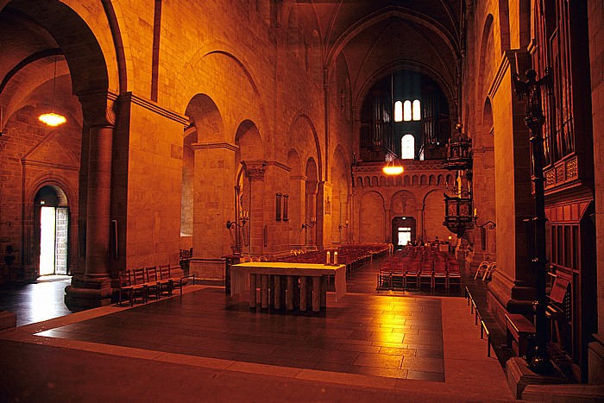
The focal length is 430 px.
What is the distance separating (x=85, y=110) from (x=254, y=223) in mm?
7794

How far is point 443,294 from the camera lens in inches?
381

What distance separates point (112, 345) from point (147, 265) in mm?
3775

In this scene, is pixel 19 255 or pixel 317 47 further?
pixel 317 47

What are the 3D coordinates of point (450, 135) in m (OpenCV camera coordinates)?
(10.49, -4.62, 30.66)

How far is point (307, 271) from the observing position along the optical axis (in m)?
7.36

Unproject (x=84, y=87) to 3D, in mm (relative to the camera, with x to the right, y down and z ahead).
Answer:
(-4159, -2183, 8336)

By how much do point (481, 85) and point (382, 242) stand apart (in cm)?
1843

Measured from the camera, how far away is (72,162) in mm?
14375

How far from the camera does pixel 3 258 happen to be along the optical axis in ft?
39.4

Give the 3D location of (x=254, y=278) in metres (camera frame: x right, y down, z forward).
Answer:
(-0.85, 1.37, 7.75)

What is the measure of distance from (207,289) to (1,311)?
4.54 meters

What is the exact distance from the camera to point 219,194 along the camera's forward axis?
12.5m

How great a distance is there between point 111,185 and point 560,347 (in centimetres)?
770

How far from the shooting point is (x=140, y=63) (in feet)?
29.3

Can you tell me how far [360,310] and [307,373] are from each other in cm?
349

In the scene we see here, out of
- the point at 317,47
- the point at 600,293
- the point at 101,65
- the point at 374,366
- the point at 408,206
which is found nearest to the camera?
the point at 600,293

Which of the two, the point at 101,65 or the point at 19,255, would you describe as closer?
the point at 101,65

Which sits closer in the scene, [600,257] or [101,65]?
[600,257]

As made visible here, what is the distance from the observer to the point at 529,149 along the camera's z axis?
6.27 metres

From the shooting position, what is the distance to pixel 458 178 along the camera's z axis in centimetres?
1708

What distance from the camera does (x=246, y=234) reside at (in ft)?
60.7

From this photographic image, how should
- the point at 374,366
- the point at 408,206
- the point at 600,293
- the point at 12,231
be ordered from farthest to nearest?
the point at 408,206
the point at 12,231
the point at 374,366
the point at 600,293
